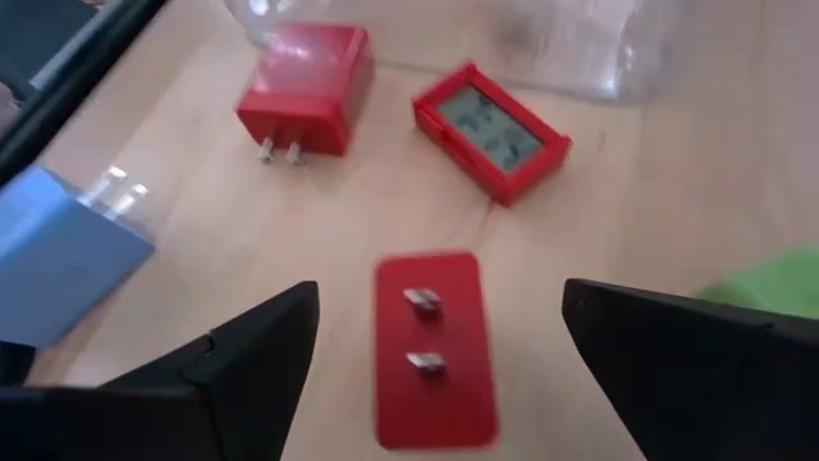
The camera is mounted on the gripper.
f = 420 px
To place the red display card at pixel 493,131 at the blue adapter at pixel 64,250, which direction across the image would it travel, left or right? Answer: Left
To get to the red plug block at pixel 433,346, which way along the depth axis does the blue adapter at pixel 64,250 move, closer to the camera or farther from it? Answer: Closer
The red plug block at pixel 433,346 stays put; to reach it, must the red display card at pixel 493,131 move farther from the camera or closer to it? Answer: Closer
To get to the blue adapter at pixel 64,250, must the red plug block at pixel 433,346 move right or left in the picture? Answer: Left
